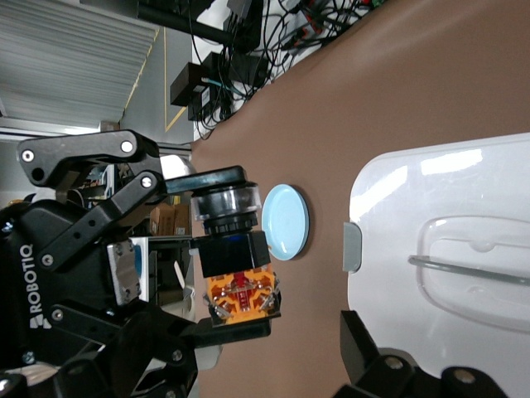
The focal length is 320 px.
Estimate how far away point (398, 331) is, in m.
0.36
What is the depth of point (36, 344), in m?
0.14
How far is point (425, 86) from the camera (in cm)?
49.4
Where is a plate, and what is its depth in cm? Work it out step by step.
Pixel: (284, 215)
Opposite edges: (285, 184), (285, 259)
Span in pixels = 259 - 184 = 75 px
Actual span ≈ 18.0 cm
Distance from the camera = focal length * actual span / span in pixels = 320 * 18.0 / 75 = 76.8 cm
